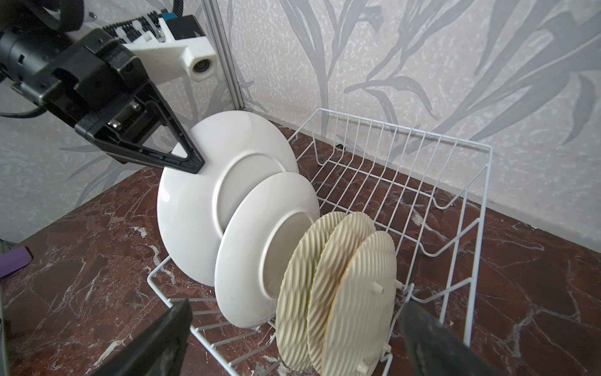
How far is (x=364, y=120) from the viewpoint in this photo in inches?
21.11

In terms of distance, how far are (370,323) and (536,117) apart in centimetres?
40.6

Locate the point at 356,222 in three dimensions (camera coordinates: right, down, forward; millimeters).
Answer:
(75, 37, 253)

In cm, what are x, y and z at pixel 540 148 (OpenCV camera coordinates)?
(41.3, -6.4, 35.3)

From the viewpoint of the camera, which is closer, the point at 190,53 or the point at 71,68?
the point at 71,68

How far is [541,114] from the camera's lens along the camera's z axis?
33.1cm

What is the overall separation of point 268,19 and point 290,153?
45.7 cm

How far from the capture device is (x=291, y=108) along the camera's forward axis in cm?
68.2

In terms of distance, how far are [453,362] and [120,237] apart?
1.937 ft

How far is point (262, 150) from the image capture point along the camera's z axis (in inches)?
9.73

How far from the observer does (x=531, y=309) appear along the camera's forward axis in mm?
302

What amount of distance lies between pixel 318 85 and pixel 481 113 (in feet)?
1.168

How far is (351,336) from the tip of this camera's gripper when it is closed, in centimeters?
13.8

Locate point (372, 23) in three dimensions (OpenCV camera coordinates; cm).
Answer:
(15.2, -30.0, 40.8)

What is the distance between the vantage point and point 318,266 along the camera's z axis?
207 millimetres

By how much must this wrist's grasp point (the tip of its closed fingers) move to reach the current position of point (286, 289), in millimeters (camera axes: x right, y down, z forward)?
(-7, 40, 111)

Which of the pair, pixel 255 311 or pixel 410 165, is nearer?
pixel 255 311

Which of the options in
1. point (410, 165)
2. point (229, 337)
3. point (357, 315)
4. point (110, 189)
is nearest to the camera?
point (357, 315)

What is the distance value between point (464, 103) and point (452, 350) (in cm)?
45.7

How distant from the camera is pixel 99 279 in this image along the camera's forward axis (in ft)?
1.329

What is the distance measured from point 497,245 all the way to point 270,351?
0.413m

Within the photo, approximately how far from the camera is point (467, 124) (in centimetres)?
39.9

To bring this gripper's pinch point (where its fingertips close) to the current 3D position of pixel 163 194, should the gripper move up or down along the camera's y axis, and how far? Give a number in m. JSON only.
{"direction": "up", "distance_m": 0.046}

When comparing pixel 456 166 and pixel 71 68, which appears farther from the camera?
pixel 456 166

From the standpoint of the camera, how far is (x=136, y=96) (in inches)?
6.96

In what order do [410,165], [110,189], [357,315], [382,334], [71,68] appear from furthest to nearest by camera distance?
[110,189], [410,165], [382,334], [357,315], [71,68]

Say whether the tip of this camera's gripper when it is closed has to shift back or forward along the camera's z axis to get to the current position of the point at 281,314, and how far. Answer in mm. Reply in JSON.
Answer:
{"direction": "forward", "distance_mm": 108}
